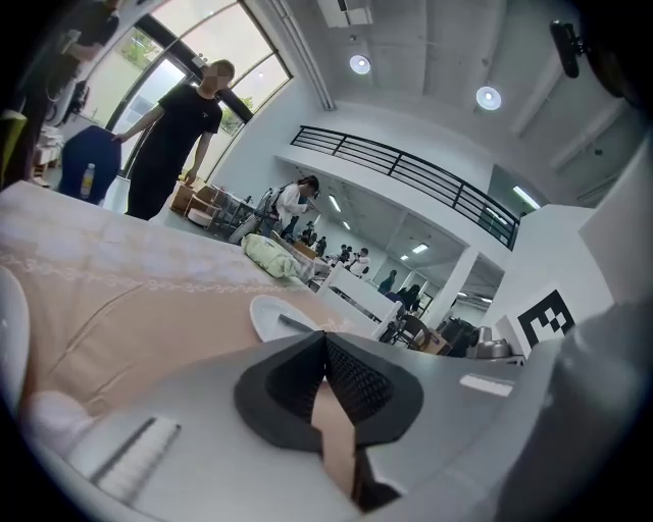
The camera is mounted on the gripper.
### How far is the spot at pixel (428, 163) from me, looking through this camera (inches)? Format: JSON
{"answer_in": 105.5}

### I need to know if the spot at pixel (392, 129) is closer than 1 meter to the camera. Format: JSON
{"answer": false}

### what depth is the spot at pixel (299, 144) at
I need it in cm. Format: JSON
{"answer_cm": 375.9}

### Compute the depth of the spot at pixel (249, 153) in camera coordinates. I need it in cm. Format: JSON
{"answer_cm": 311.2}

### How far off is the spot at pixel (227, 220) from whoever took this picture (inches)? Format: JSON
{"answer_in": 105.1}

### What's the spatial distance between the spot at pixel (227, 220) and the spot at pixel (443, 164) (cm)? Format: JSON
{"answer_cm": 468.1}

